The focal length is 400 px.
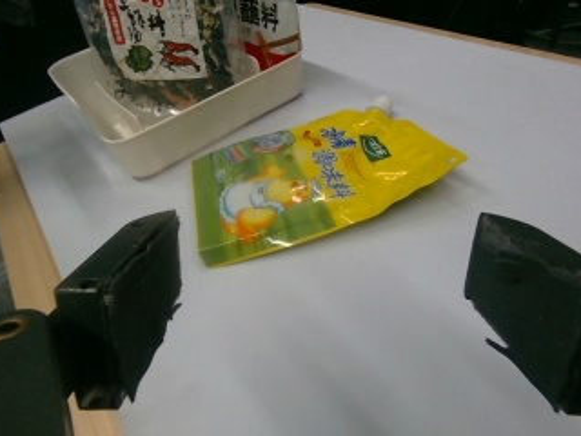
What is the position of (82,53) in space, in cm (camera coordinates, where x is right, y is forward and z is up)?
(-21.4, 40.1, 17.0)

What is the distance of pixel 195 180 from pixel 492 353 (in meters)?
0.252

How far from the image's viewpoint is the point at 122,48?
383 millimetres

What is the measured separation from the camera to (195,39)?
36.1 cm

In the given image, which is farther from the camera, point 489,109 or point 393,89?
point 393,89

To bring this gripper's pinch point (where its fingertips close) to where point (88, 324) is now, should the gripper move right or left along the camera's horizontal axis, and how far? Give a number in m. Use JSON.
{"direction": "left", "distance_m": 0.041}

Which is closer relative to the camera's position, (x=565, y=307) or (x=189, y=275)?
(x=565, y=307)

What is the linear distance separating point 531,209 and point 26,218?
44.6cm

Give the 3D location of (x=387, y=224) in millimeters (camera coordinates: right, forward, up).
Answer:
(70, 287, -5)

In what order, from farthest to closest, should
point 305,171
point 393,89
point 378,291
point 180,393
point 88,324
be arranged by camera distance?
point 393,89 → point 305,171 → point 378,291 → point 180,393 → point 88,324

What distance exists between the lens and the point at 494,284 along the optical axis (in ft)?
0.276

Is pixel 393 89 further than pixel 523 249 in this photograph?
Yes

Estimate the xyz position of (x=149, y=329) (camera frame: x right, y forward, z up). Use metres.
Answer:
(-0.028, 0.079, -0.023)

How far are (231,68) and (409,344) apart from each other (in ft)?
0.961

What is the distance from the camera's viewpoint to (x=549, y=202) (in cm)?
27.5

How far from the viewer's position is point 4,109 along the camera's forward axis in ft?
3.718

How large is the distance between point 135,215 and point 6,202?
0.617 feet

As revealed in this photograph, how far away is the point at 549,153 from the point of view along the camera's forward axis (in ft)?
1.017

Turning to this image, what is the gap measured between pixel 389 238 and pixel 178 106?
0.261m

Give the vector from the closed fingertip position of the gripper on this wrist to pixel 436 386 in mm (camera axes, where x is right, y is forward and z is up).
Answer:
(68, 91, -80)

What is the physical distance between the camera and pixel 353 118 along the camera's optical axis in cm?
36.9

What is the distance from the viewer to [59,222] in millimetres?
358

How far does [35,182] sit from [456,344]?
42.6 cm

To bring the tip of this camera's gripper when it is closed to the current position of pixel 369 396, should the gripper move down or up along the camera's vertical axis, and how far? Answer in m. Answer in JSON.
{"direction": "down", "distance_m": 0.087}

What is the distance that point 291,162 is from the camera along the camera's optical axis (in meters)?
0.322

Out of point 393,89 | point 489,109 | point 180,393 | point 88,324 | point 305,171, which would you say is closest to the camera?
point 88,324

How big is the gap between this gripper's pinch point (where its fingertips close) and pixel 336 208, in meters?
0.175
